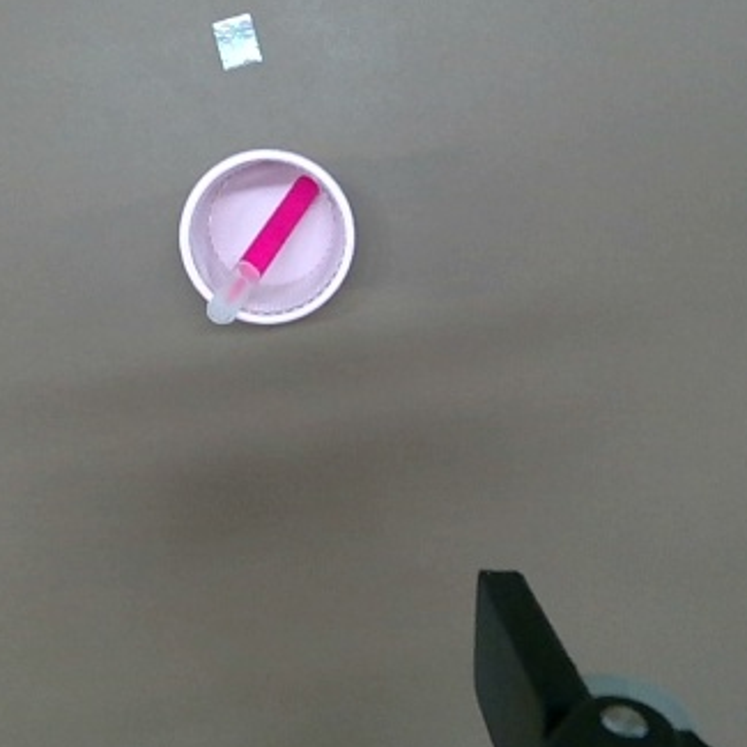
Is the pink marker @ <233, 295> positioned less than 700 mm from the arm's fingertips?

yes

